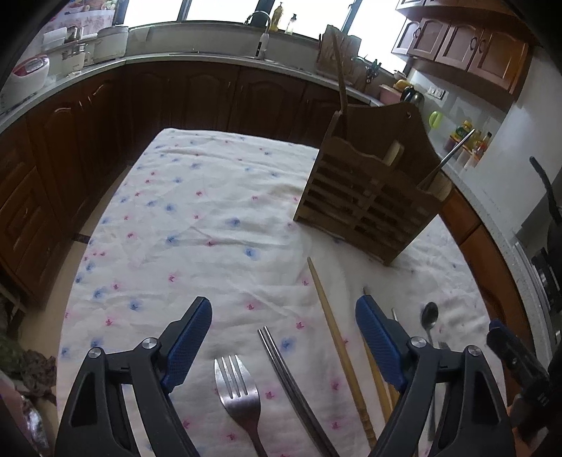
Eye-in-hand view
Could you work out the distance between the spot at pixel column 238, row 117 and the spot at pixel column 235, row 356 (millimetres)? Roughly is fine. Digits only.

1222

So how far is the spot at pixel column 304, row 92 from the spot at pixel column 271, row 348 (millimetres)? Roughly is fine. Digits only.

1179

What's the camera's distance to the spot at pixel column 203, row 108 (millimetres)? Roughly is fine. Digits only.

1008

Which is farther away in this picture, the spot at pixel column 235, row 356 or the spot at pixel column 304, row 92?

spot at pixel column 304, row 92

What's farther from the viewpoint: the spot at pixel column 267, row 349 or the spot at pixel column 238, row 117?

spot at pixel column 238, row 117

